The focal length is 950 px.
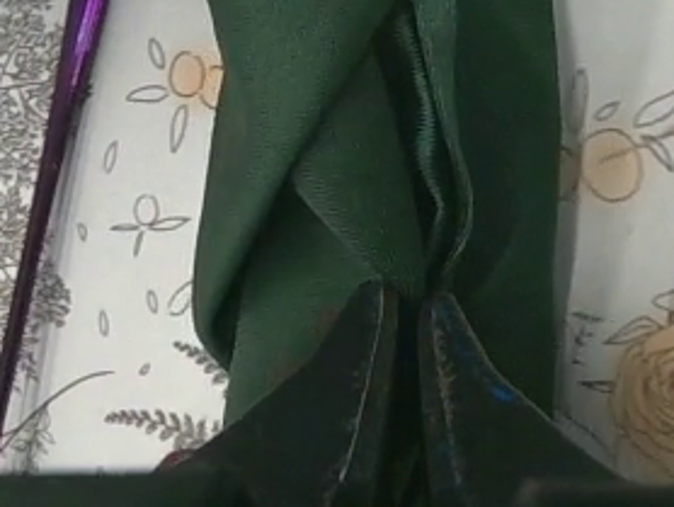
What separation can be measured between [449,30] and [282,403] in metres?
0.065

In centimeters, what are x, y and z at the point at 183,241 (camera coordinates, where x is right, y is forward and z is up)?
(-3.3, 20.9, 0.3)

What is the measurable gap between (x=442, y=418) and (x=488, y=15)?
6.9 centimetres

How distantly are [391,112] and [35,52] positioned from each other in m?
0.117

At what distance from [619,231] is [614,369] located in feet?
0.082

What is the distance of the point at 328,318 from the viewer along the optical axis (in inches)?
5.91

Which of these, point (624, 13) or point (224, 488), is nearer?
point (224, 488)

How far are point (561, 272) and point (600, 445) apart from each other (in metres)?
0.032

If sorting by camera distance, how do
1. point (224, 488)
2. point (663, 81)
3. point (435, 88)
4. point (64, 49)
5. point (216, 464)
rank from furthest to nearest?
point (64, 49) > point (663, 81) > point (435, 88) > point (216, 464) > point (224, 488)

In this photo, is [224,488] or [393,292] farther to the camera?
[393,292]

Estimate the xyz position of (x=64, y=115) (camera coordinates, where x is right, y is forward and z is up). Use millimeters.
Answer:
(-60, 215, 31)

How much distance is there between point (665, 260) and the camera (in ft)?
0.526

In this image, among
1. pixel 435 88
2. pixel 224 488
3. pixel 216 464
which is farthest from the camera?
pixel 435 88

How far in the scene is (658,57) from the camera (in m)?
0.156

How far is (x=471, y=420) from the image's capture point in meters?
0.092

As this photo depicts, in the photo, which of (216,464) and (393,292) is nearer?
(216,464)

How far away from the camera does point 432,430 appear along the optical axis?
0.091 meters

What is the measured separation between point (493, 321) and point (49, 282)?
119 millimetres

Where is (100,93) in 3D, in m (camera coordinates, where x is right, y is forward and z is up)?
(-0.052, 0.214, 0.036)

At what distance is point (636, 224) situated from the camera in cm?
16.2

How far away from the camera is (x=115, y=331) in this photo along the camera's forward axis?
22.2cm

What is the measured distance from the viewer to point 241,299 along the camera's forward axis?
0.167m

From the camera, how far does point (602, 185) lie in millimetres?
164
